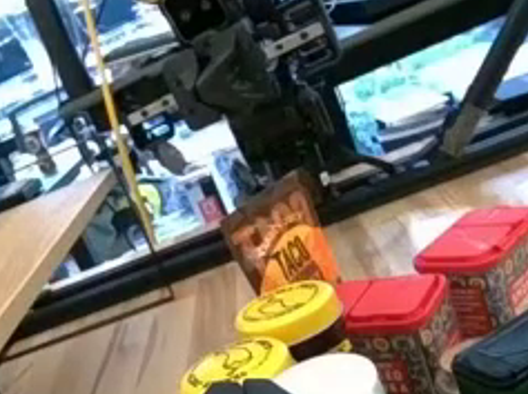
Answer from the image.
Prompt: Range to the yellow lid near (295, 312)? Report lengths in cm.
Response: 33.5 centimeters.

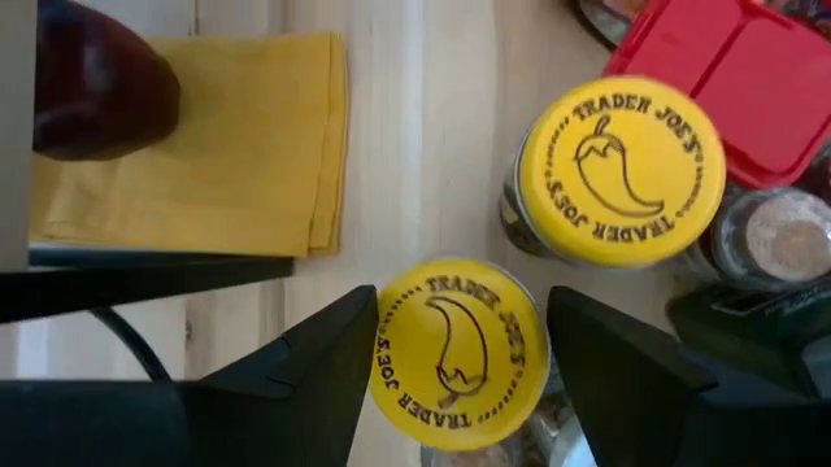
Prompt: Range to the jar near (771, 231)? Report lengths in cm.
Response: 14.4 centimeters.

